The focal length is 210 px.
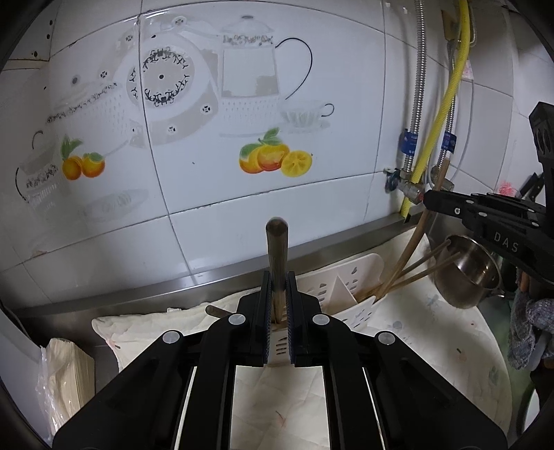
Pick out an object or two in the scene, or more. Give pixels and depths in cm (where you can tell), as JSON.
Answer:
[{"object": "white holder", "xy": [350, 294], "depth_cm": 27.4}, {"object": "dark chopstick", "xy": [277, 256]}, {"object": "shiny steel cup", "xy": [464, 273]}]

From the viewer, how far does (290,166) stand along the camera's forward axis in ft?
0.904

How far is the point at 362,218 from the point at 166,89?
38.5 cm

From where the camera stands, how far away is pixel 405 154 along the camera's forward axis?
0.318 m

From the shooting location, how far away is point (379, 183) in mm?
363

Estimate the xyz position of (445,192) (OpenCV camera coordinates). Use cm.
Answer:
(14.3, -2.6, 14.1)

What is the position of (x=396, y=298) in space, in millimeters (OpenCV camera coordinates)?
(244, 156, 377)

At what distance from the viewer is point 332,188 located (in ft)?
1.068

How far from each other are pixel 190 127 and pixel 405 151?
0.333 meters

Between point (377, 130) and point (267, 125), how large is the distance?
0.614 ft

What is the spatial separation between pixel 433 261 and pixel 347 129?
425 mm

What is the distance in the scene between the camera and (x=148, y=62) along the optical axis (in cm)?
13.8

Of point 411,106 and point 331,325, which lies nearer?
point 331,325

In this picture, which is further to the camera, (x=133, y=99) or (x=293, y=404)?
(x=293, y=404)

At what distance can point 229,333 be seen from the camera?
2.66 inches

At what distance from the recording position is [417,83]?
8.99 inches

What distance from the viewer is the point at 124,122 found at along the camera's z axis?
0.531ft

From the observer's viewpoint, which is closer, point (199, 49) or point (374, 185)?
point (199, 49)
